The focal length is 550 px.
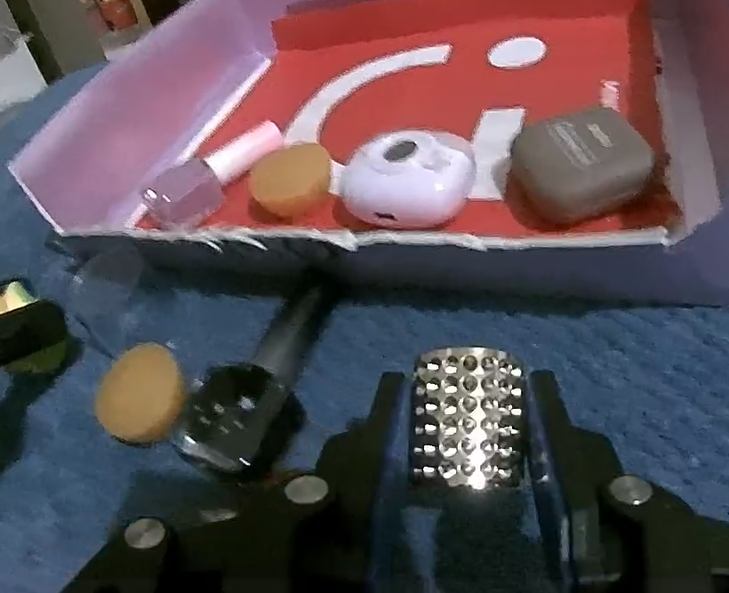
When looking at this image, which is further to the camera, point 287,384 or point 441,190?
point 441,190

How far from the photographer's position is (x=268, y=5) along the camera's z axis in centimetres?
35.5

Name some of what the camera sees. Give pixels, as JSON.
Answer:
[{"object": "box", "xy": [722, 60]}]

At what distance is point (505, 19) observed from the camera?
0.29 metres

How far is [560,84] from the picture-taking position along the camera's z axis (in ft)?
0.80

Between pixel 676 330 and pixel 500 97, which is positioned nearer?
pixel 676 330

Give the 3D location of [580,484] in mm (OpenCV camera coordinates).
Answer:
(32, 30, 76)

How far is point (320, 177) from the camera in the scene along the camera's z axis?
22.2 cm

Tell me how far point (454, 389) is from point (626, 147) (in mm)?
118

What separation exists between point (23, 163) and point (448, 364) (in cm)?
24.7

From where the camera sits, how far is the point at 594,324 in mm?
157

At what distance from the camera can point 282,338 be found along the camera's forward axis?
17.6cm

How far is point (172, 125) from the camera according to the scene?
33.1cm

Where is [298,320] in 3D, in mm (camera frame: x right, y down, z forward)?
(-22, 8, 181)

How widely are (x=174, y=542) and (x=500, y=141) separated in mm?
208

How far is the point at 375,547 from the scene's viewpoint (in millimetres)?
74

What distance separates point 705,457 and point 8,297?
26.2 cm
